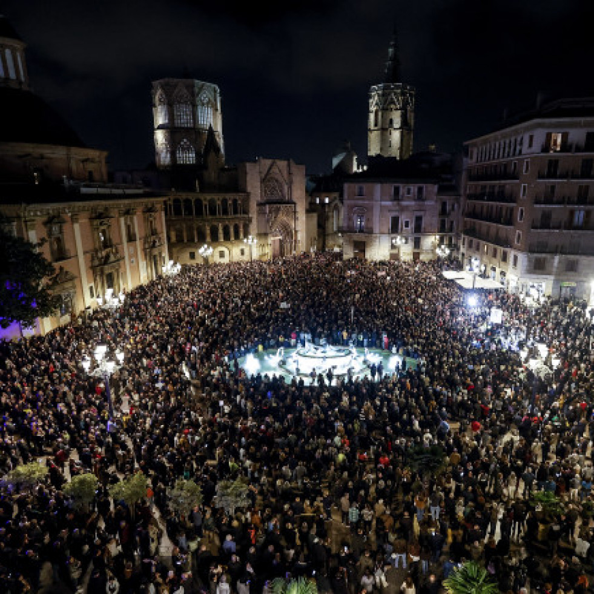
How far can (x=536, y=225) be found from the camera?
30797 mm

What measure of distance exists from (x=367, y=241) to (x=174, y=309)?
26478 mm

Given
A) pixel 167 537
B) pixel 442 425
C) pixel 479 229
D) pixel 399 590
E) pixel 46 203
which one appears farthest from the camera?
pixel 479 229

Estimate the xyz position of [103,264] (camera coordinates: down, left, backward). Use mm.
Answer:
(-2138, 12910, -28453)

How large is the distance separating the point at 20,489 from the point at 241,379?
7.78 metres

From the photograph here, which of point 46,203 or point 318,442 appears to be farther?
point 46,203

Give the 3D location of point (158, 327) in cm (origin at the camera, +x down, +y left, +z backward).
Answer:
(153, 697, -2156)

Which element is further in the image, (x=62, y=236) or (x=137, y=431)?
(x=62, y=236)

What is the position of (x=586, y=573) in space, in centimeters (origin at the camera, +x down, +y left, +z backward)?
(578, -606, -895)

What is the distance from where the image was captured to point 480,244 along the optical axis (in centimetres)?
3941

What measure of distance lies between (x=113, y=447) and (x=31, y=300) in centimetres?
845

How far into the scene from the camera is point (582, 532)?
9258 millimetres

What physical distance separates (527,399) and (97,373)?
15157 millimetres

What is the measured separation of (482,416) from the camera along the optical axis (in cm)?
1398

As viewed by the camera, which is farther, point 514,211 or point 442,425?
point 514,211

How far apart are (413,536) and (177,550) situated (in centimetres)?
535

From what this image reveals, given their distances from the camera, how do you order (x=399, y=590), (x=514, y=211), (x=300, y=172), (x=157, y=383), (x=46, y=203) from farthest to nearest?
1. (x=300, y=172)
2. (x=514, y=211)
3. (x=46, y=203)
4. (x=157, y=383)
5. (x=399, y=590)

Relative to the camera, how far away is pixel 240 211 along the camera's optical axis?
4791 cm

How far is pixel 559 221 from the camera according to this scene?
99.0 feet

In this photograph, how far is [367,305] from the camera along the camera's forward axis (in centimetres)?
2470

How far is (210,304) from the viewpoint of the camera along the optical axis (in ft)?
82.3

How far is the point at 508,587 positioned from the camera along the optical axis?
797cm

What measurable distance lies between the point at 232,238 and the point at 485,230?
25.9 m
